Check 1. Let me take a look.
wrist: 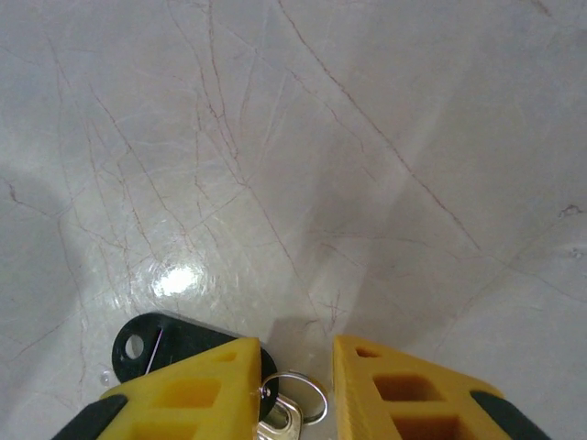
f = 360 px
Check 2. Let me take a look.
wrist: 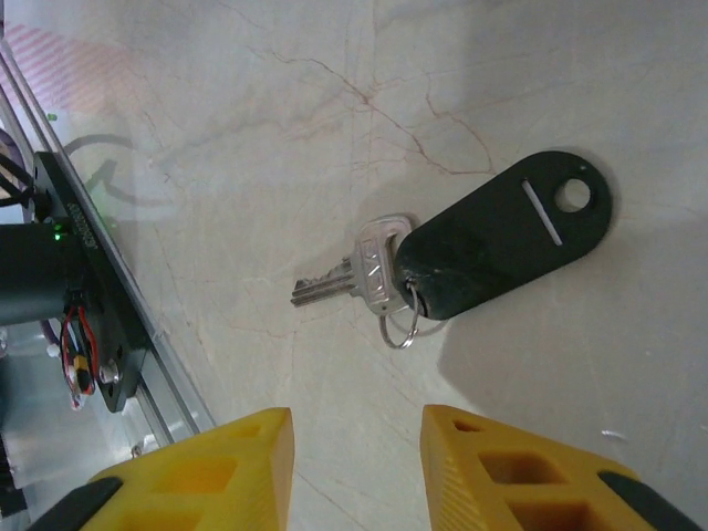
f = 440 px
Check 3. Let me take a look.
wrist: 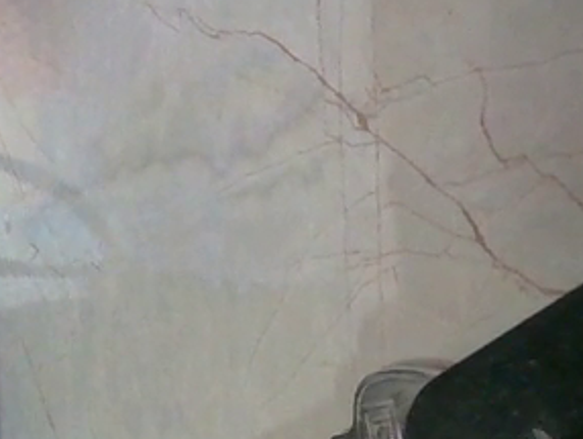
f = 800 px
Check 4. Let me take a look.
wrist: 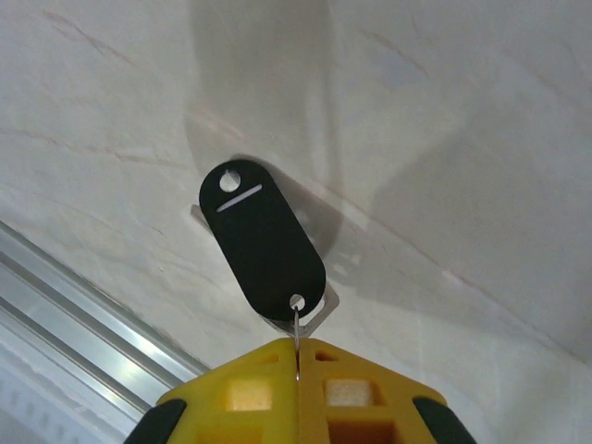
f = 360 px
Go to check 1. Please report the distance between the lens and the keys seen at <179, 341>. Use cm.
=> 10.0 cm, roughly.
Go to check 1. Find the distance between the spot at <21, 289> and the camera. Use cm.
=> Its depth is about 11.5 cm.
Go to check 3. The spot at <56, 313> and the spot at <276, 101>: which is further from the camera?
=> The spot at <56, 313> is the farther one.
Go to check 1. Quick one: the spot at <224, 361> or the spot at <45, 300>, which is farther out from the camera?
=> I think the spot at <45, 300>.
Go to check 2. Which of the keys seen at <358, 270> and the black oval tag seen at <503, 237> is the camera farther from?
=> The keys is further away.
